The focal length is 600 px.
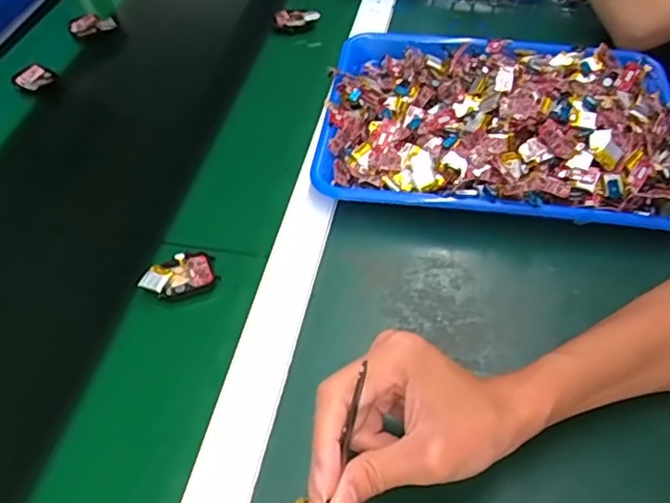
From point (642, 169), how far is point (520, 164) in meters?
0.097

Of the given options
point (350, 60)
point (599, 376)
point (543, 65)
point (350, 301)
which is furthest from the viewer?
point (350, 60)

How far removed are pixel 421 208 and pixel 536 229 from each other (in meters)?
0.095

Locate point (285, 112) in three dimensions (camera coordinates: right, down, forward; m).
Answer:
(-0.059, -0.166, 0.716)

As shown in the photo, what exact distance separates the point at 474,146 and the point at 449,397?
25.2 cm

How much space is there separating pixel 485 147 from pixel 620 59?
0.752 feet

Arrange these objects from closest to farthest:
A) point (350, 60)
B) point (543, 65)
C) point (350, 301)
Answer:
1. point (350, 301)
2. point (543, 65)
3. point (350, 60)

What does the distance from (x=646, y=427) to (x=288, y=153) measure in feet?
1.617

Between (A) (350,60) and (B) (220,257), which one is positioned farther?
(A) (350,60)

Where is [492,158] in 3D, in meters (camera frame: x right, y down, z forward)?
(0.129, -0.076, 0.482)

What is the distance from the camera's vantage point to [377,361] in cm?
31.2

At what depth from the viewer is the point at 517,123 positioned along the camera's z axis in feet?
1.603

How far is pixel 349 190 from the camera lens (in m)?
0.502

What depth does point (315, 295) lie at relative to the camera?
1.528ft

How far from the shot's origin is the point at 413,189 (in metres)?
0.499

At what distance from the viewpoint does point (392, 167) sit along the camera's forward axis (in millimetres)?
511

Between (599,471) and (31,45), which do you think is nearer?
(599,471)

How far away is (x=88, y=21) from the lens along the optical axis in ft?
2.357

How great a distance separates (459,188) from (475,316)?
0.375 feet

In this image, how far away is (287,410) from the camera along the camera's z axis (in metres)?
0.410

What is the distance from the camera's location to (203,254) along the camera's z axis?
19.20 inches

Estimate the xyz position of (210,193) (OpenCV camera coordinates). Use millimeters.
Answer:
(-153, -71, 743)
